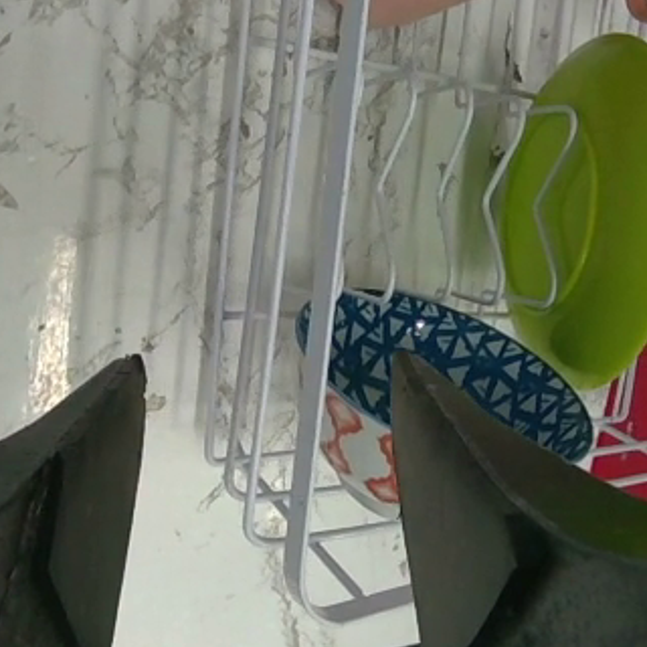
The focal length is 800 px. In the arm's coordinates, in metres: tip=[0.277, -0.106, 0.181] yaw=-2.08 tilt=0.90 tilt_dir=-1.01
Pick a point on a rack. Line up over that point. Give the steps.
Rack: at (377, 134)
Spot straight below the gripper: (32, 277)
Gap right in the image: about 0.159 m
Gap up in the image: about 0.056 m
Image right, in the arm's axes = (cos(yaw), sin(yaw)) = (cos(-2.08), sin(-2.08)) = (-0.487, -0.873)
Image up, in the arm's axes = (-sin(yaw), cos(yaw)) = (0.873, -0.487)
Move = gap right * image right + gap up * image up = 0.159 * (-0.487, -0.873) + 0.056 * (0.873, -0.487) = (-0.029, -0.166) m
Goal = tip + move = (0.277, -0.106) + (-0.029, -0.166) = (0.248, -0.272) m
Distance to move = sqrt((-0.029)^2 + (-0.166)^2) = 0.169 m
Already lined up (within 0.02 m)? 0.169 >= 0.02, so no
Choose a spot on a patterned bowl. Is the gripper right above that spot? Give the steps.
Patterned bowl: at (502, 377)
Spot straight below the gripper: (32, 277)
Gap right in the image: about 0.172 m
Gap up in the image: about -0.047 m
Image right, in the arm's axes = (cos(yaw), sin(yaw)) = (cos(-2.08), sin(-2.08)) = (-0.487, -0.873)
Image up, in the arm's axes = (-sin(yaw), cos(yaw)) = (0.873, -0.487)
Move = gap right * image right + gap up * image up = 0.172 * (-0.487, -0.873) + (-0.047) * (0.873, -0.487) = (-0.125, -0.127) m
Goal = tip + move = (0.277, -0.106) + (-0.125, -0.127) = (0.152, -0.233) m
Distance to move = sqrt((-0.125)^2 + (-0.127)^2) = 0.178 m
Lined up (within 0.02 m)? 0.178 >= 0.02, so no
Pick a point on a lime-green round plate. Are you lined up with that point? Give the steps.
Lime-green round plate: at (615, 205)
Spot straight below the gripper: (32, 277)
Gap right in the image: about 0.178 m
Gap up in the image: about 0.025 m
Image right, in the arm's axes = (cos(yaw), sin(yaw)) = (cos(-2.08), sin(-2.08)) = (-0.487, -0.873)
Image up, in the arm's axes = (-sin(yaw), cos(yaw)) = (0.873, -0.487)
Move = gap right * image right + gap up * image up = 0.178 * (-0.487, -0.873) + 0.025 * (0.873, -0.487) = (-0.065, -0.168) m
Goal = tip + move = (0.277, -0.106) + (-0.065, -0.168) = (0.212, -0.274) m
Distance to move = sqrt((-0.065)^2 + (-0.168)^2) = 0.180 m
Lined up (within 0.02 m)? 0.180 >= 0.02, so no
